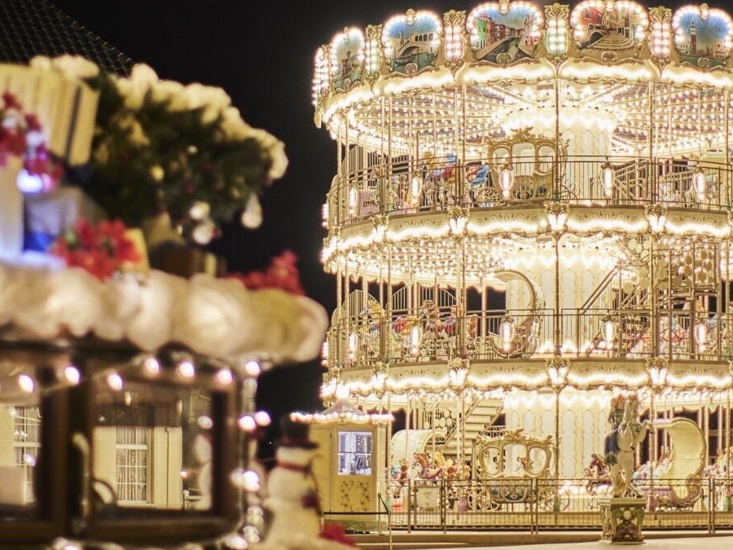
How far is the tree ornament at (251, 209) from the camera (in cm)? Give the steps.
Edges: (258, 195), (244, 227)
Real size ~ 17.5 cm
Size in the image = sqrt((258 - 244)**2 + (227 - 195)**2) = 35 px
Focal length ~ 1860 px
Distance from the camera = focal length * real size / size in the image = 1860 * 17.5 / 35 = 930.0 cm
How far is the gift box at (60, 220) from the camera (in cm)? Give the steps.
Edges: (23, 217), (103, 217)
Real size ~ 35.4 cm
Size in the image = 103 - 23 = 80 px
Distance from the camera = focal length * real size / size in the image = 1860 * 35.4 / 80 = 823.0 cm
